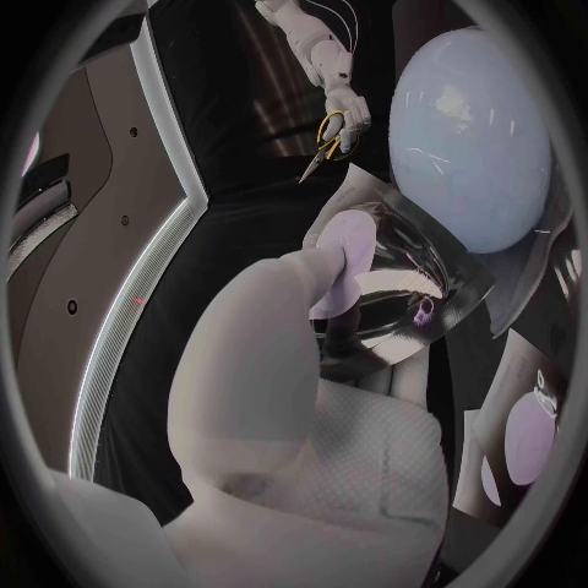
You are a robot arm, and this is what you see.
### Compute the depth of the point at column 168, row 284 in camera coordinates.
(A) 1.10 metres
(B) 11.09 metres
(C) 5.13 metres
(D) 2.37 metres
A

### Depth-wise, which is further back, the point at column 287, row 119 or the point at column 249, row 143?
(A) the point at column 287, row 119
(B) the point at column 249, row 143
B

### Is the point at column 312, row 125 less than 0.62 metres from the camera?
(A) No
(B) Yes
A

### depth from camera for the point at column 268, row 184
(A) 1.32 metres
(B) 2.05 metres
A

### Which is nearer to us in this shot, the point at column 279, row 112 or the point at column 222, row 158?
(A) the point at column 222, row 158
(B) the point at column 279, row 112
B

